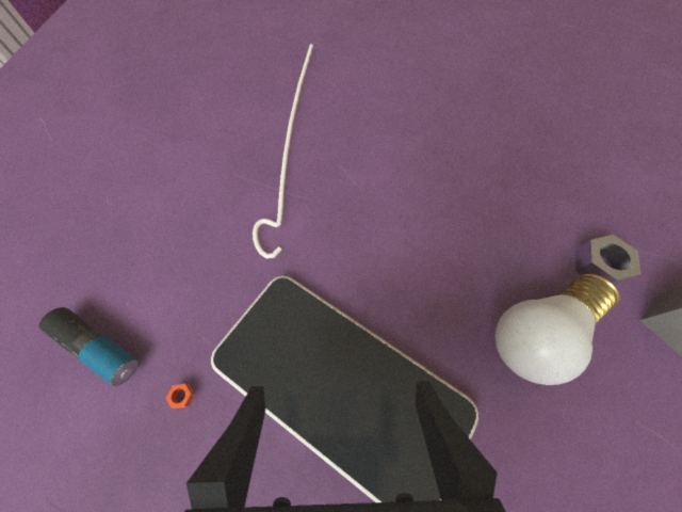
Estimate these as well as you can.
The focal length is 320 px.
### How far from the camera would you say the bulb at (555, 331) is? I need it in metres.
Approx. 0.172 m

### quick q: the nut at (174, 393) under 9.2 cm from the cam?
No

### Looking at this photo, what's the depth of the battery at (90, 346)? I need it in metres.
Approx. 0.196 m

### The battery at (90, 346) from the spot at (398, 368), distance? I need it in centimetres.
Approx. 19.0 cm

